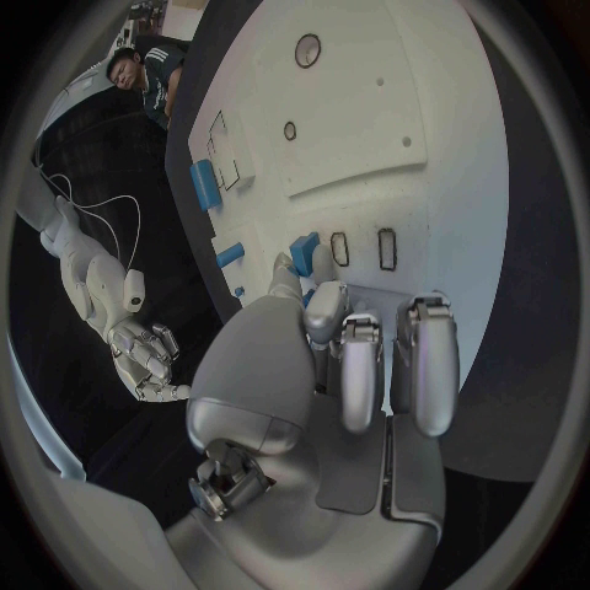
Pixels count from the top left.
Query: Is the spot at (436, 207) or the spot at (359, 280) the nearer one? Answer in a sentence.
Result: The spot at (436, 207) is nearer the lens.
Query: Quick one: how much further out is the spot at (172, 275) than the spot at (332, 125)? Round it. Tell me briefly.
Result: Something like 63 centimetres.
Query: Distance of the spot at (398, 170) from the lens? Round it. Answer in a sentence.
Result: It's roughly 8 centimetres from the lens.
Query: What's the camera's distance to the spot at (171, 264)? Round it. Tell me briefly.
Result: About 70 centimetres from the camera.
